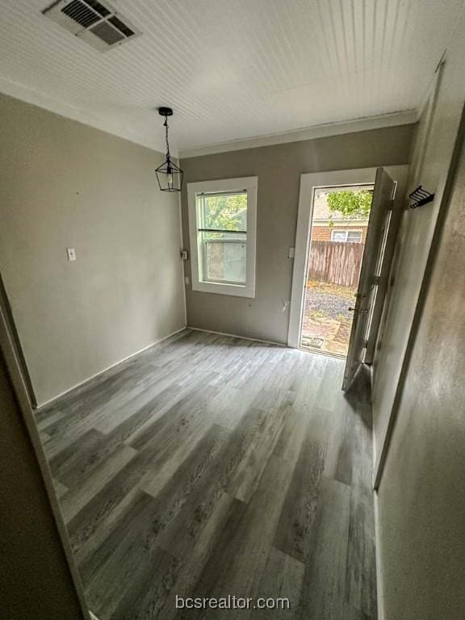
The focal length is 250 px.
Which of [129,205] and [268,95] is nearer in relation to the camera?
[268,95]

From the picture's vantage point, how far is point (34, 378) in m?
2.07

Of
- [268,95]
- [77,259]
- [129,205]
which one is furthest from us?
[129,205]

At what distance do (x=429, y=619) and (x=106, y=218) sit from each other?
10.1ft

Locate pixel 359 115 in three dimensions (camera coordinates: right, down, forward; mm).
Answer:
(1155, -1771, 2236)

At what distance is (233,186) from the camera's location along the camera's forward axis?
9.87ft

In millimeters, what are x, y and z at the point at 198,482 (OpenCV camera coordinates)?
(-209, 1048, 1497)

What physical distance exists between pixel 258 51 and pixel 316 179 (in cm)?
139

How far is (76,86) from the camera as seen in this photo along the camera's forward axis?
70.4 inches

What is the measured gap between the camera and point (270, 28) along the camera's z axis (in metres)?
1.26

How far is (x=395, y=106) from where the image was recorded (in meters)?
2.07

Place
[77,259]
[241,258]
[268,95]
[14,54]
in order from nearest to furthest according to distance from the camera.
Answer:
1. [14,54]
2. [268,95]
3. [77,259]
4. [241,258]

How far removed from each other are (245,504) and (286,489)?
0.26 metres

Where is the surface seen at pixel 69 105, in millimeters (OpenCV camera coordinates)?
(-1334, -1678, 2020)

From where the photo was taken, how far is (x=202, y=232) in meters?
3.46

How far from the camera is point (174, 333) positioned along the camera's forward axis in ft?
12.1

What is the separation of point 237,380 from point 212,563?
4.85 feet

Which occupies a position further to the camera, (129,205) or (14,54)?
(129,205)

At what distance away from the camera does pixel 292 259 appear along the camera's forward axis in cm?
293

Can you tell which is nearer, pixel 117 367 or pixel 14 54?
pixel 14 54

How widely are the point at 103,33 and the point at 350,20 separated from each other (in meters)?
1.25

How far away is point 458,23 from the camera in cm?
115

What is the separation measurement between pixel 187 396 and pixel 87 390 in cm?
99
